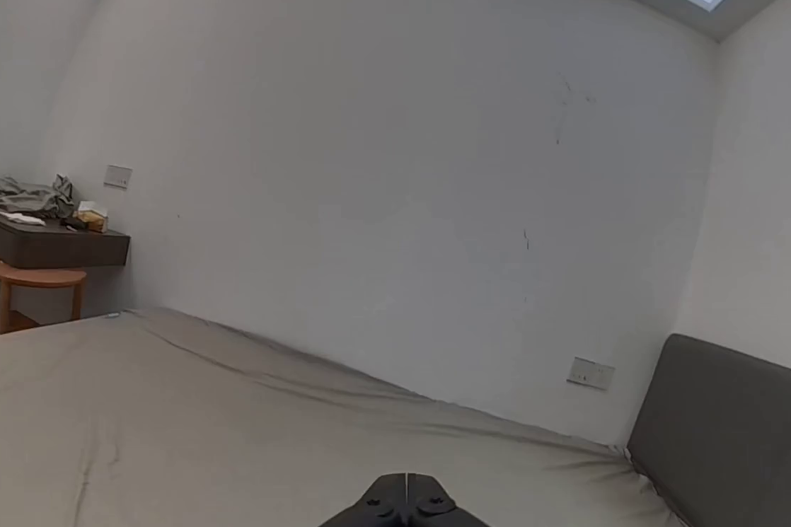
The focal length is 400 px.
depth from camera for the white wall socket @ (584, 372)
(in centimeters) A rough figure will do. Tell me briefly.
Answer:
141 cm or so.
